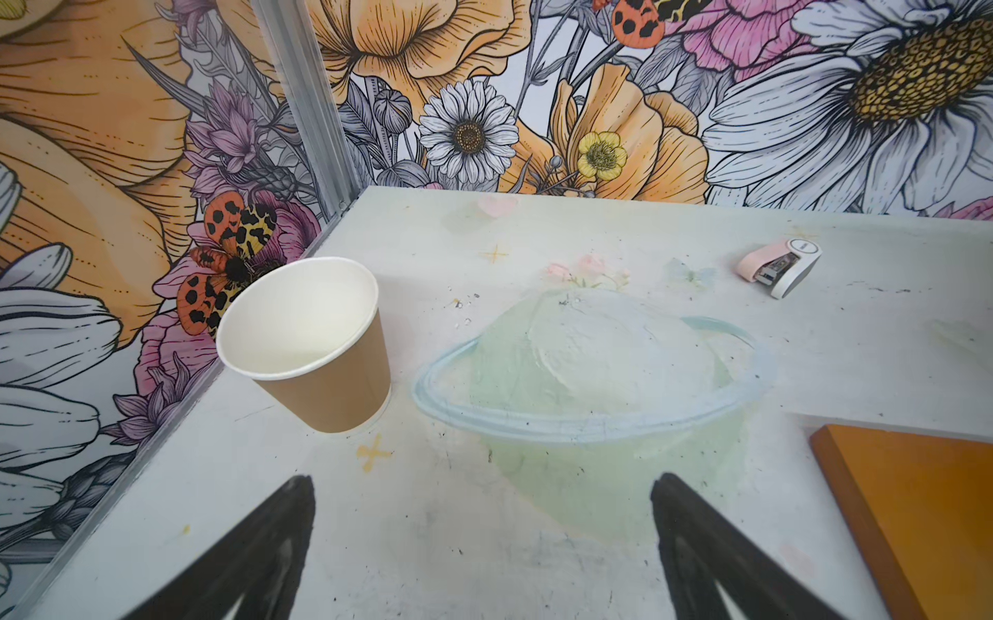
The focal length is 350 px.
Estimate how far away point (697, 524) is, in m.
0.080
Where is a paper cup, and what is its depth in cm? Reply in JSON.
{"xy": [301, 330], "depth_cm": 24.2}
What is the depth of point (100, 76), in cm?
24.3
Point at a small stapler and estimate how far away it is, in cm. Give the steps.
Position in the image: (781, 263)
Edge pixels: (765, 246), (799, 281)
Size in pixels = √((799 - 765)² + (281 - 246)²) = 49 px
Real size ≈ 4.2 cm
Distance from the camera = focal length × real size / size in pixels = 350 × 4.2 / 49 = 30.0 cm
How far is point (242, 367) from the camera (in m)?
0.182
